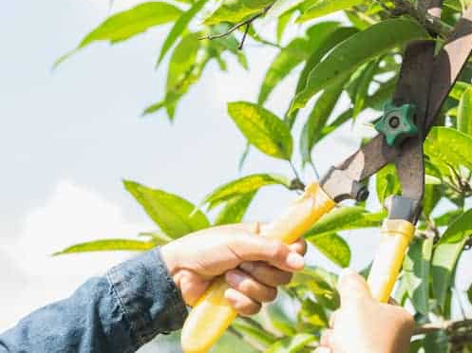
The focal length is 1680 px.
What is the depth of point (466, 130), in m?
1.598
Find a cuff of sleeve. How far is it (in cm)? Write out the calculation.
Position in the image: (147, 296)
Endpoints: (131, 259), (164, 332)
Span in pixels = √((164 - 131)² + (332 - 259)²) = 80 px
Physical span ≈ 7.4 cm
Distance = focal length × physical span / span in pixels = 1680 × 7.4 / 80 = 155.4 cm
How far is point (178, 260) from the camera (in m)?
1.498
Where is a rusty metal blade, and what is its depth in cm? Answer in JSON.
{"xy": [435, 78], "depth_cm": 140.8}
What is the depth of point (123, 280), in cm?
155.9
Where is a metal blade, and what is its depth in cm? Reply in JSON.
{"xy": [470, 30], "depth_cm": 136.4}
